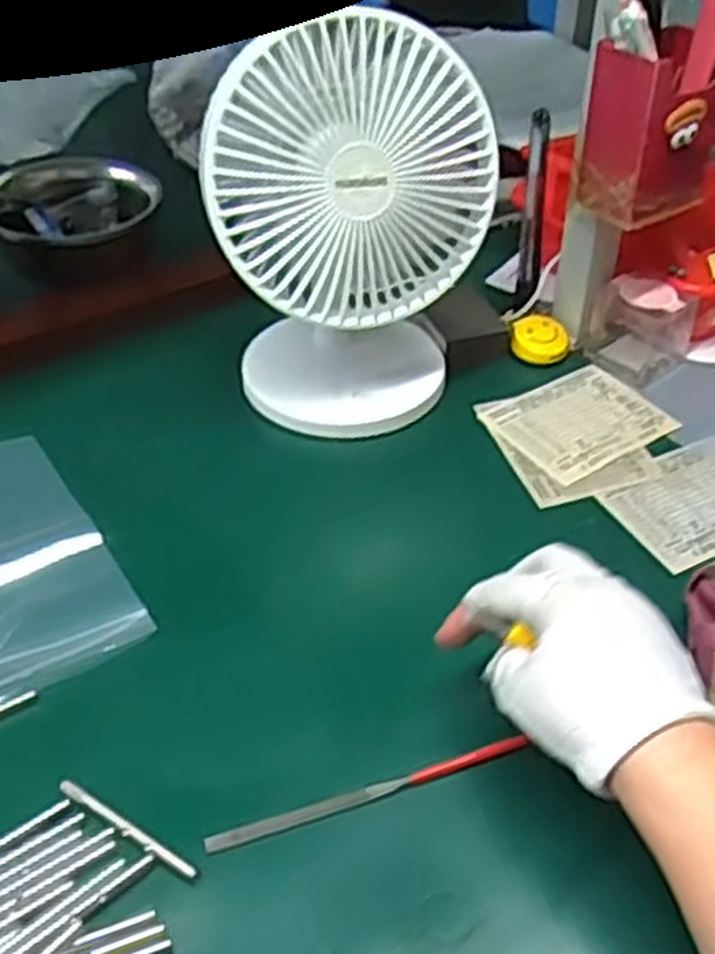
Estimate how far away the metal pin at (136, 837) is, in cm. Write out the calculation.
Edge pixels: (60, 783), (196, 877)
Actual size ≈ 7.3 cm
Size in the image = sqrt((196 - 60)^2 + (877 - 783)^2) = 165 px
Focal length ≈ 960 px
Depth = focal length * actual size / size in the image = 960 * 7.3 / 165 = 42.5 cm
